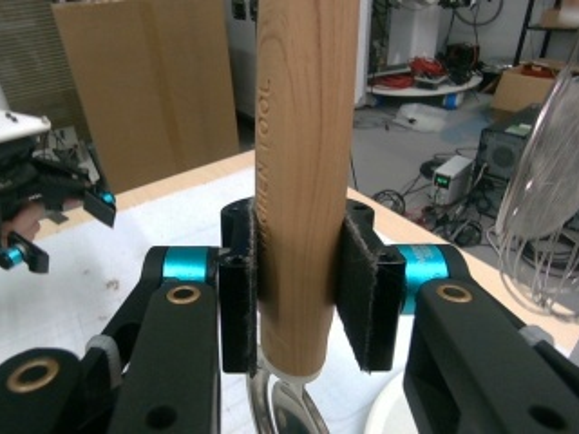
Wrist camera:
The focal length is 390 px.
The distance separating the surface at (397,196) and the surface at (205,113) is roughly 1044 mm.
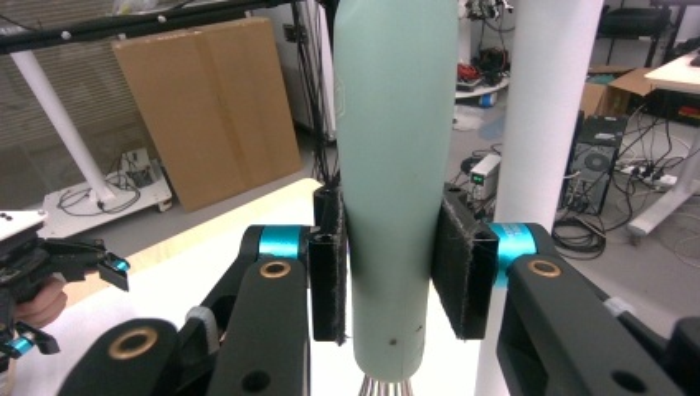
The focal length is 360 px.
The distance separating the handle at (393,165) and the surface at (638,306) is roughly 1476 mm.
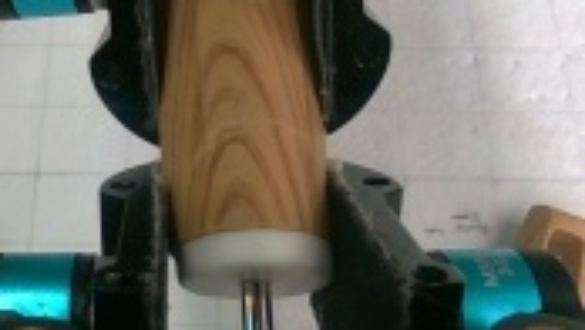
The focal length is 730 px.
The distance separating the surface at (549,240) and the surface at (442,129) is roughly 40 mm.
